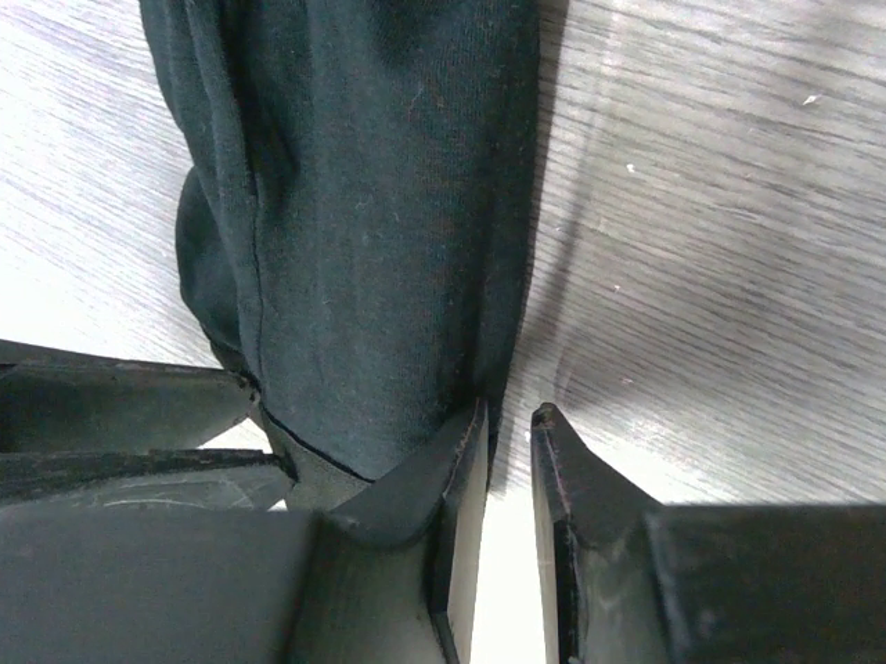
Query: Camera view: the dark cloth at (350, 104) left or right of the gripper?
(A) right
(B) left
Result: (B) left
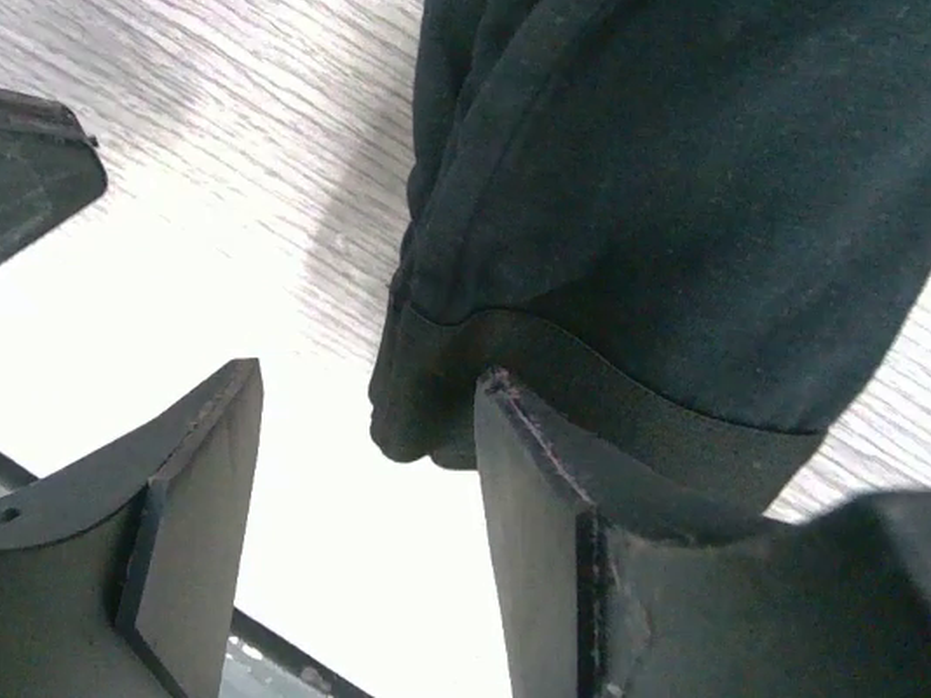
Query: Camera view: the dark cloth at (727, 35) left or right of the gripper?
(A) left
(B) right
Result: (B) right
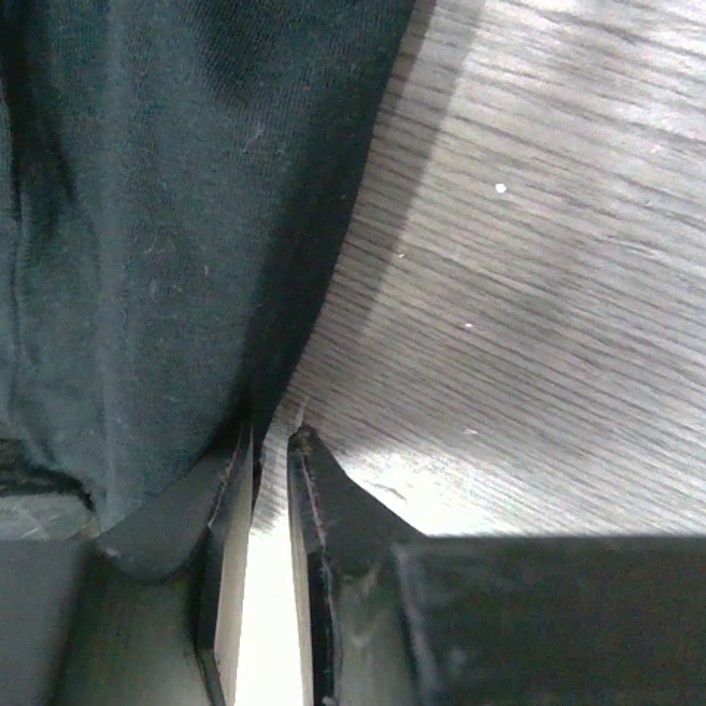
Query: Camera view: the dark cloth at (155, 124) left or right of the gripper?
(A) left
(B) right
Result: (A) left
